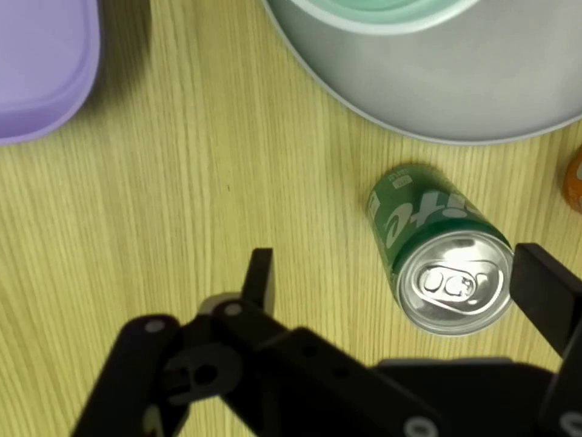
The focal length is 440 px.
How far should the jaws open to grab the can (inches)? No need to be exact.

It's about 2 inches across.

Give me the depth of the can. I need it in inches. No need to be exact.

I'd estimate 8 inches.

